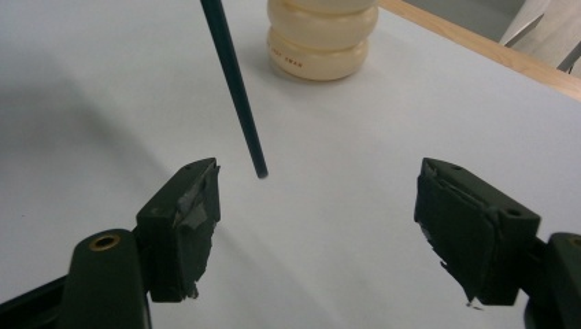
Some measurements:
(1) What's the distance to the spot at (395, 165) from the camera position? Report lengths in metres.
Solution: About 0.228 m
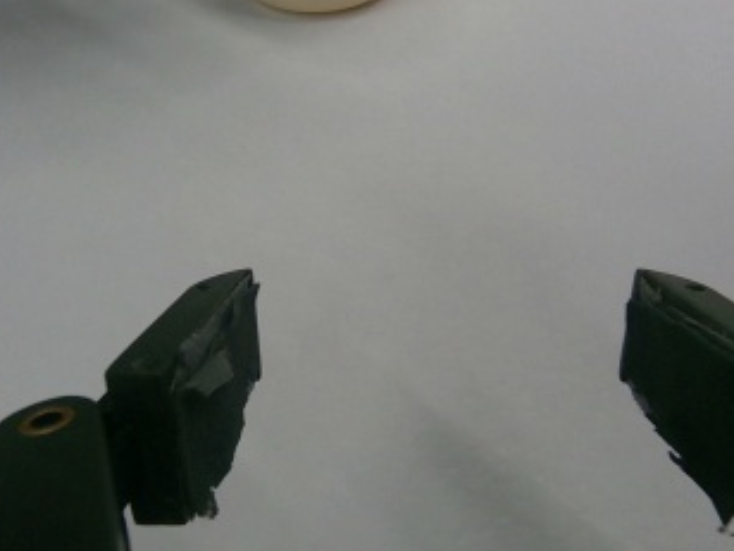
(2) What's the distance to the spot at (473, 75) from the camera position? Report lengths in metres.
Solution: About 0.254 m
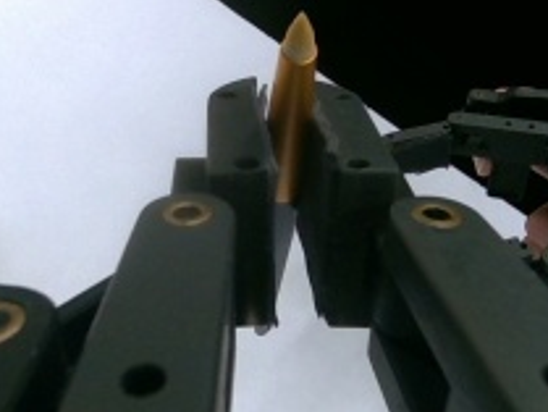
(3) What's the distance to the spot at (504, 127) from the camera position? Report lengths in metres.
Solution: About 0.276 m
